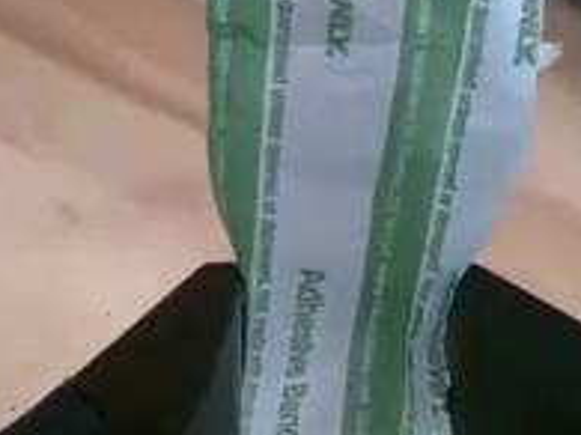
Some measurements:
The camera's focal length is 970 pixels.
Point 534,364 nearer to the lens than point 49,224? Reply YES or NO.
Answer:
YES
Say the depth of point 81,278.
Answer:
It's 20.0cm away.
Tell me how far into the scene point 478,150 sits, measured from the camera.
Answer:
I'd estimate 9.3cm.
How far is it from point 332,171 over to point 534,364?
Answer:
Roughly 2.6cm.
